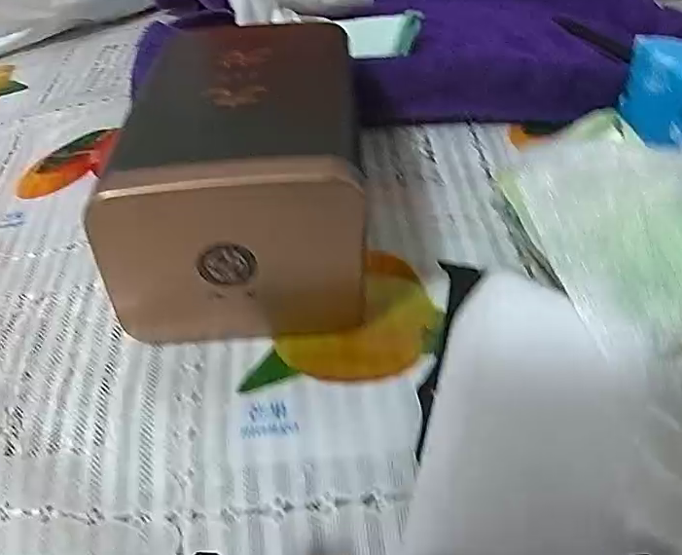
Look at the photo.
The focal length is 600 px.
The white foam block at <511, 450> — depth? About 12.0cm
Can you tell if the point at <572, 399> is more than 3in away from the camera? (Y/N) Y
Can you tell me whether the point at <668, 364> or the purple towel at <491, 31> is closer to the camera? The point at <668, 364>
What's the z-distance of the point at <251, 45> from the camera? About 21.8cm
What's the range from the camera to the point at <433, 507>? About 11.6cm
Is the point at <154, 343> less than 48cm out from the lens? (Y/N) Y
